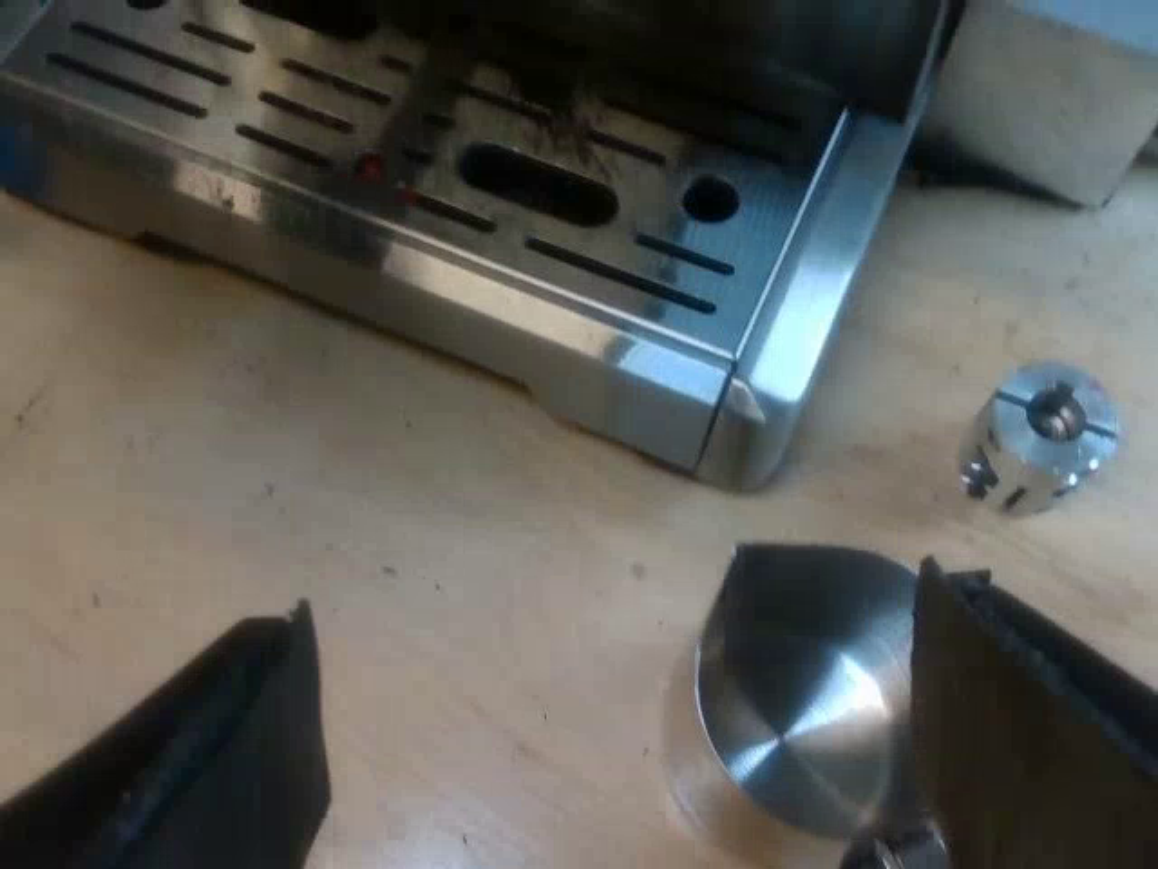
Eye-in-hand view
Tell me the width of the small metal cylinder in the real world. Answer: 2.1 in
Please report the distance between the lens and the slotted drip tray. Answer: 14.0 in
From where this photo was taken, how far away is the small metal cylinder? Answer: 14.3 in
